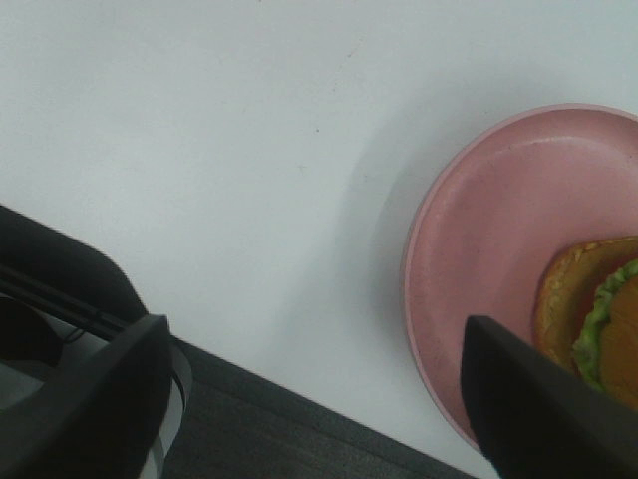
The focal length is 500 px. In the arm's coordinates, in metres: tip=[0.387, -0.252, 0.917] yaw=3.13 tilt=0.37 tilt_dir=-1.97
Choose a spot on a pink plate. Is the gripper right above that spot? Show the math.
Pink plate: pixel (478, 288)
Going straight down, the gripper lands at: (271, 268)
Error right in the picture ≈ 0.120 m
Error up in the picture ≈ -0.013 m
Picture right, in the arm's axes = (cos(yaw), sin(yaw)) = (cos(3.13), sin(3.13)) = (-1.000, 0.012)
Picture up, in the arm's axes = (-sin(yaw), cos(yaw)) = (-0.012, -1.000)
Move = error right × picture right + error up × picture up = 0.120 × (-1.000, 0.012) + (-0.013) × (-0.012, -1.000) = (-0.120, 0.014) m
Goal = tip + move = (0.387, -0.252) + (-0.120, 0.014) = (0.267, -0.238) m
Distance to move = √((-0.120)² + 0.014²) = 0.121 m
Lined up (within 0.02 m)? 0.121 ≥ 0.02, so no
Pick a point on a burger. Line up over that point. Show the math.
Burger: pixel (598, 319)
Going straight down, the gripper lands at: (271, 268)
Error right in the picture ≈ 0.153 m
Error up in the picture ≈ -0.018 m
Picture right, in the arm's axes = (cos(yaw), sin(yaw)) = (cos(3.13), sin(3.13)) = (-1.000, 0.012)
Picture up, in the arm's axes = (-sin(yaw), cos(yaw)) = (-0.012, -1.000)
Move = error right × picture right + error up × picture up = 0.153 × (-1.000, 0.012) + (-0.018) × (-0.012, -1.000) = (-0.153, 0.020) m
Goal = tip + move = (0.387, -0.252) + (-0.153, 0.020) = (0.234, -0.232) m
Distance to move = √((-0.153)² + 0.020²) = 0.154 m
Lined up before moving (within 0.02 m)? 0.154 ≥ 0.02, so no
